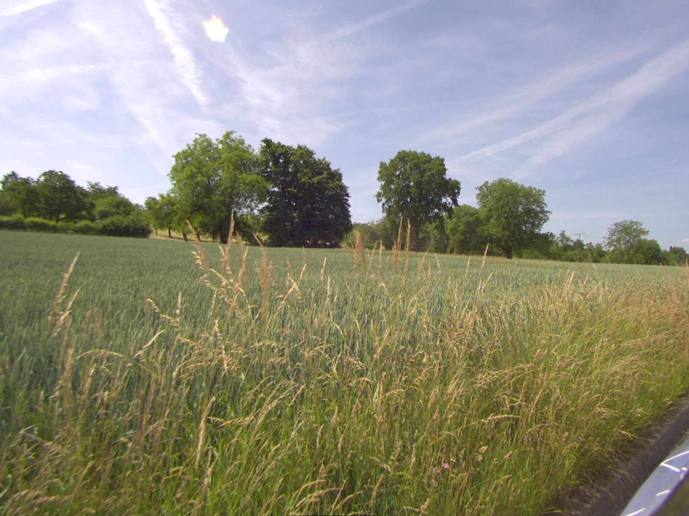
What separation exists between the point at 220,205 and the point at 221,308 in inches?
1719

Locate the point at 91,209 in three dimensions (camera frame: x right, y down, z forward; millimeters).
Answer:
(-39661, -7368, 65523)

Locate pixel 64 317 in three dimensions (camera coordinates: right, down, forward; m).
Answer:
(-2.25, 0.46, 3.36)

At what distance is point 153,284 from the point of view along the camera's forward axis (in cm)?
543

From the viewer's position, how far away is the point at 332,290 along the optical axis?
5559 millimetres

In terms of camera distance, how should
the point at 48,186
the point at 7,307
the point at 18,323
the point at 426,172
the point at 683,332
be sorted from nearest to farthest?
the point at 18,323, the point at 7,307, the point at 683,332, the point at 48,186, the point at 426,172

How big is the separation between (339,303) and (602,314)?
114 inches

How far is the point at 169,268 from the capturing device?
9665mm

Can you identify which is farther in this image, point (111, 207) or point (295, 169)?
point (111, 207)

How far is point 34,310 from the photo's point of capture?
3670 millimetres

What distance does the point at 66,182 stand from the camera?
2478 inches

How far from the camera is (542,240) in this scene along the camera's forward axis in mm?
76608

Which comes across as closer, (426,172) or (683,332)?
(683,332)

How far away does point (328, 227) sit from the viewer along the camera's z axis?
53770 millimetres

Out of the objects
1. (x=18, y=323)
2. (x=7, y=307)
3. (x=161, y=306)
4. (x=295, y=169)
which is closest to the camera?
(x=18, y=323)

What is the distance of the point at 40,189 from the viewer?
59.2m

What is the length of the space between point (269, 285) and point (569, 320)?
12.7ft

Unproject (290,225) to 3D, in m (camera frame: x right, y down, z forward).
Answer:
(-6.19, -3.52, 48.11)

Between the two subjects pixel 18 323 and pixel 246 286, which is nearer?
pixel 18 323

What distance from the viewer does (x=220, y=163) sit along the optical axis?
1947 inches

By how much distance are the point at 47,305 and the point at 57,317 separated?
655mm

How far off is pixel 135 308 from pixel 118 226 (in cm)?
6294

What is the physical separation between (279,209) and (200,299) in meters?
45.3
